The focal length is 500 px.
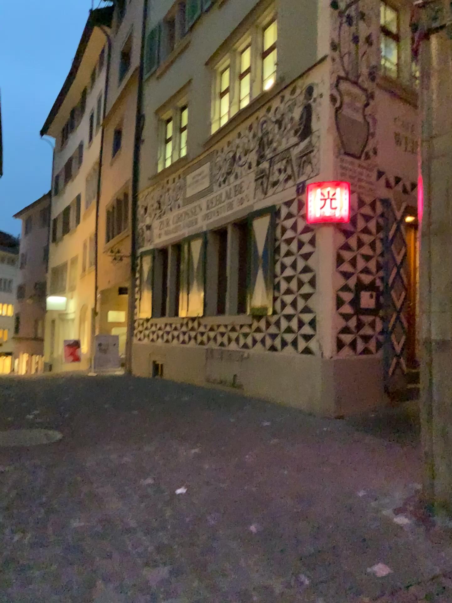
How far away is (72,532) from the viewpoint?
2828 millimetres

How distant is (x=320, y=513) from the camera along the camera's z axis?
318cm

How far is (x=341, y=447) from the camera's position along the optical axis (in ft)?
14.8

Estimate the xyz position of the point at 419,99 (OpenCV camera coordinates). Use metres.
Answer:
(1.37, -1.38, 3.51)

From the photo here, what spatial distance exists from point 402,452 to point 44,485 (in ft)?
9.62

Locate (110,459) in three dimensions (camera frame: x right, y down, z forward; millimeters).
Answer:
(-948, 1361, 4129)

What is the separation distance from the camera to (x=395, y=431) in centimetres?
495

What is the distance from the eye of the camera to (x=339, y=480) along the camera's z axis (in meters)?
3.73

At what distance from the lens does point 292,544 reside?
110 inches

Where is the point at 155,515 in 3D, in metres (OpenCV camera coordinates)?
(-0.43, 1.37, 3.10)

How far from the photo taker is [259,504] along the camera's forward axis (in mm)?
3316

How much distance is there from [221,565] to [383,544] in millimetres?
945

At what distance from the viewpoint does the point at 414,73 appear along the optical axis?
3518 millimetres

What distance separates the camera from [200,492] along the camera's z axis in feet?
11.5
